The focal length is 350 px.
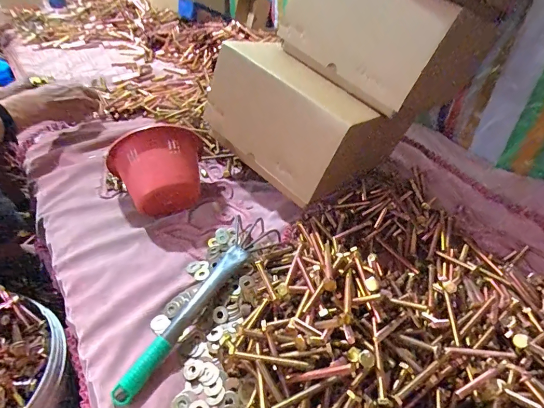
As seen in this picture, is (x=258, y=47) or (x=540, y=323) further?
(x=258, y=47)

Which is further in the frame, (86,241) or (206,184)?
(206,184)

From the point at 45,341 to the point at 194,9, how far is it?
1.260m

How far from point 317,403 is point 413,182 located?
0.582m

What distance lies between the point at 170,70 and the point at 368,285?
100.3cm

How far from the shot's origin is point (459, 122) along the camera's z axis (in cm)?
95.1

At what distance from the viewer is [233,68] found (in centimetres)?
60.4

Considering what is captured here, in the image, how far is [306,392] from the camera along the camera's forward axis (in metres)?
0.405

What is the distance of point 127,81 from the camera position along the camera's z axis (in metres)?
1.060

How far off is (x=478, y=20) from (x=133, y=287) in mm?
904

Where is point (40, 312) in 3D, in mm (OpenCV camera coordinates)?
(-410, 193, 619)

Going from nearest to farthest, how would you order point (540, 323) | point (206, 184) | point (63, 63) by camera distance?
point (540, 323) < point (206, 184) < point (63, 63)

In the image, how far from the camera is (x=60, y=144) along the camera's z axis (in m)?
0.827

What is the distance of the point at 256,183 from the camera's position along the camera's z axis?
0.761 metres

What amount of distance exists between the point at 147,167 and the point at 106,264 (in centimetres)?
17.7

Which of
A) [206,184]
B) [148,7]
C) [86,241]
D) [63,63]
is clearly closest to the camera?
[86,241]

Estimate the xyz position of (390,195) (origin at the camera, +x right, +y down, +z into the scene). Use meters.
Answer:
(0.256, -0.017, 0.752)

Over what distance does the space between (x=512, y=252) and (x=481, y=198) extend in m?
0.157

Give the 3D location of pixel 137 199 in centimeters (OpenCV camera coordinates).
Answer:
(-23.8, -0.9, 61.8)

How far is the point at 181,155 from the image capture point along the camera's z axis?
656mm

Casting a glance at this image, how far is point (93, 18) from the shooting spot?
1377 mm

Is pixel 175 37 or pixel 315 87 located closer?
pixel 315 87

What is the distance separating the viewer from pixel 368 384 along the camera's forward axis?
42.2 cm
